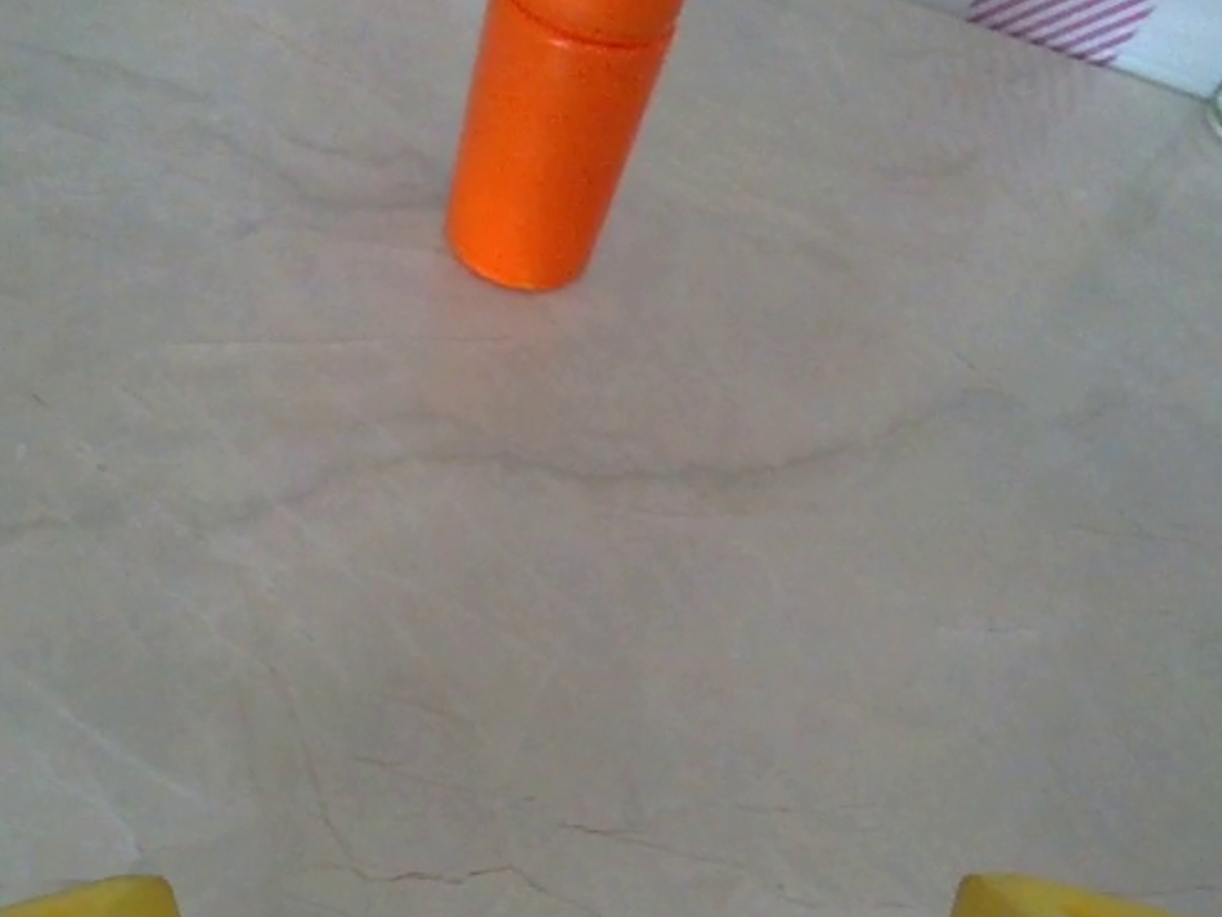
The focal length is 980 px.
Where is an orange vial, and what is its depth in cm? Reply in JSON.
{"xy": [560, 123], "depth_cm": 27.0}
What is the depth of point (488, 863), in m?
0.228
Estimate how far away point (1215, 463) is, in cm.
37.2
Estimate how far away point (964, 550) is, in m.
0.316
